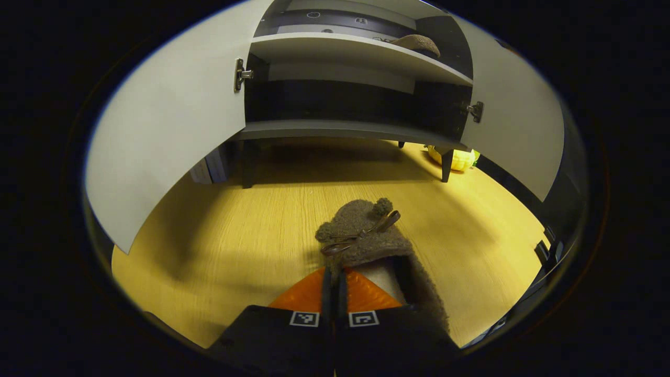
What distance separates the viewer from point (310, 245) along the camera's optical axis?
0.197 meters

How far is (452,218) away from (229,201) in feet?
1.345

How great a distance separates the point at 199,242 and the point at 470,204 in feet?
1.749

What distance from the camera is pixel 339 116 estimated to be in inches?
13.72

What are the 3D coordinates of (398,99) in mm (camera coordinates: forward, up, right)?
(454, 351, 216)

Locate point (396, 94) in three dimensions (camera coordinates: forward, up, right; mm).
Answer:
(443, 366, 207)

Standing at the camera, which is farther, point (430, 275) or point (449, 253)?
point (449, 253)

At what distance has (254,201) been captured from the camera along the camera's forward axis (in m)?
0.254

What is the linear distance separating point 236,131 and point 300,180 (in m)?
0.161

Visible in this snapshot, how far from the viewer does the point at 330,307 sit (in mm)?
78

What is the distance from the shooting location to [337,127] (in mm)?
251

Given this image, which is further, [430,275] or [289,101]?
[289,101]

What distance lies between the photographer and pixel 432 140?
0.873 feet

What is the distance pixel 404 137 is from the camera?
0.852 feet

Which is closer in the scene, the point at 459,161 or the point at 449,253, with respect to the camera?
the point at 449,253

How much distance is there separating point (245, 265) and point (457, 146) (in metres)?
0.437

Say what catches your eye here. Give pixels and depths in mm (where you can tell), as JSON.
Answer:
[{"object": "wood floor", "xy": [235, 230], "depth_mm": 200}, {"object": "fuzzy brown shoe", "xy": [366, 235]}]

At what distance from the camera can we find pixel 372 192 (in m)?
0.303
